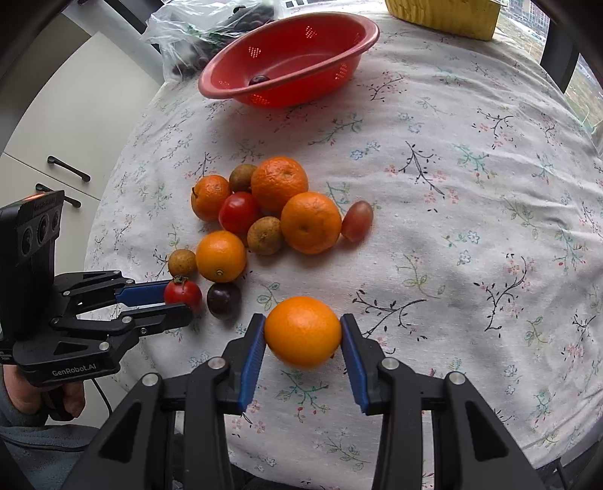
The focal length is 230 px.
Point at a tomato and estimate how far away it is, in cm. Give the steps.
Pixel: (239, 211)
Edges: (224, 228), (253, 197)
Size in pixels = √((253 − 224)² + (228 − 197)²) = 42 px
Real size ≈ 3.0 cm
Distance = focal length × real size / size in pixels = 230 × 3.0 / 42 = 16.4 cm
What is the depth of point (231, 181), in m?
0.163
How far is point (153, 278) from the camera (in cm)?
20.2
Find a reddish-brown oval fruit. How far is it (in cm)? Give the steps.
Pixel: (357, 223)
Edges: (348, 240), (367, 202)
Size in pixels = √((367 − 348)² + (240 − 202)²) = 42 px
Real size ≈ 2.7 cm
Distance = focal length × real size / size in pixels = 230 × 2.7 / 42 = 14.8 cm
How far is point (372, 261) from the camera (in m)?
0.139
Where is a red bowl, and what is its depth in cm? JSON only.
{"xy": [304, 70], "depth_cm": 12.5}
